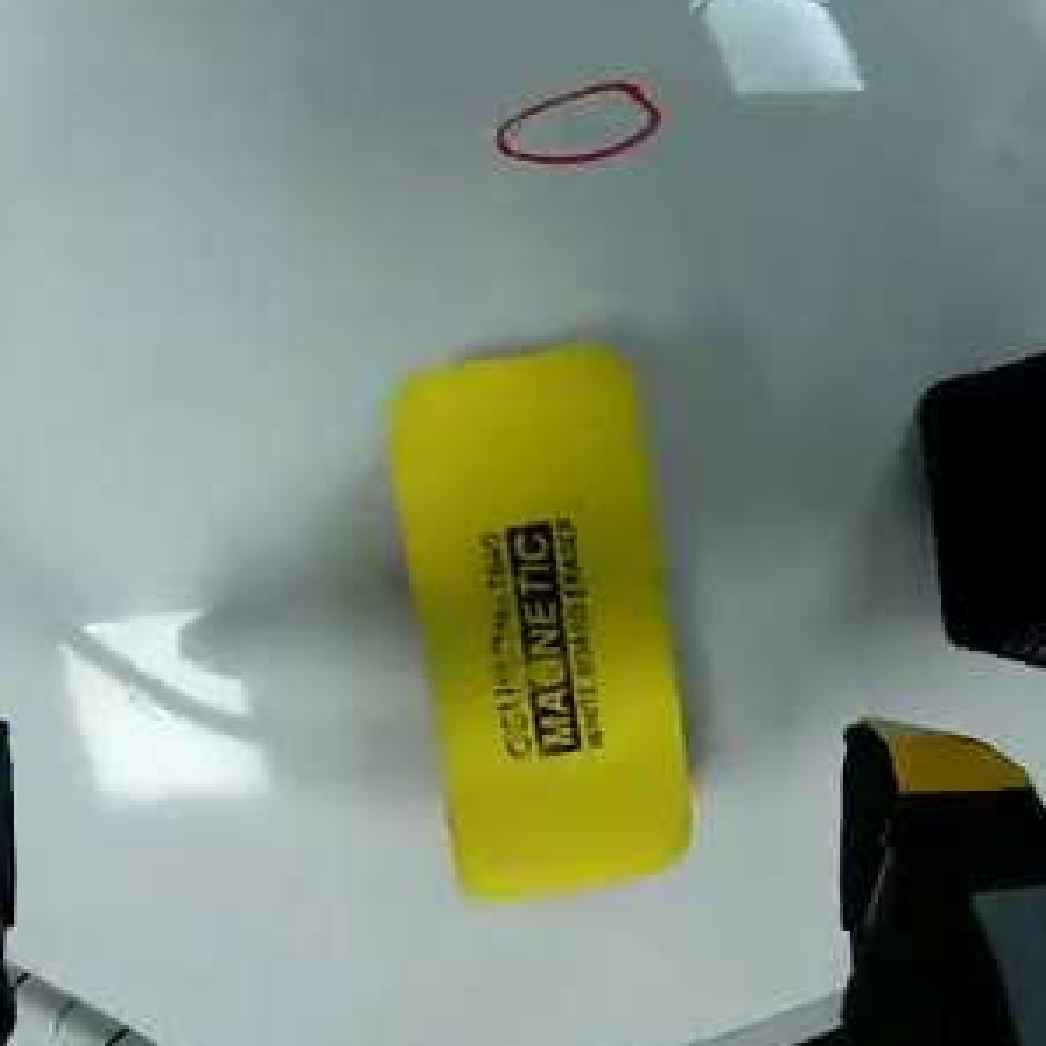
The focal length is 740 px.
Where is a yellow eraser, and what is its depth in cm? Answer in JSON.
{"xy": [523, 460], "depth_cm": 14.1}
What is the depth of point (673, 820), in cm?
12.9
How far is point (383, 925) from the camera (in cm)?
15.1
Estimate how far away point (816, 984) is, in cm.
14.3
